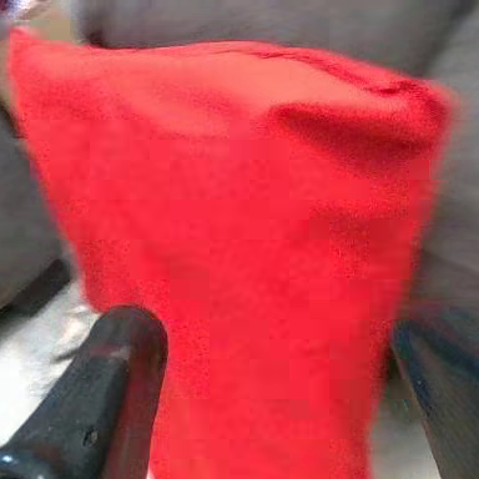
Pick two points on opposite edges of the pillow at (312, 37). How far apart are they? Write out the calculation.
Real span ≈ 25.6 cm
Endpoints: (87, 37), (444, 37)
Span in pixels = 444 − 87 = 357 px
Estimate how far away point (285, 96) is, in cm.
23.6
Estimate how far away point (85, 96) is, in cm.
32.8
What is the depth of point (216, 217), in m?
0.273
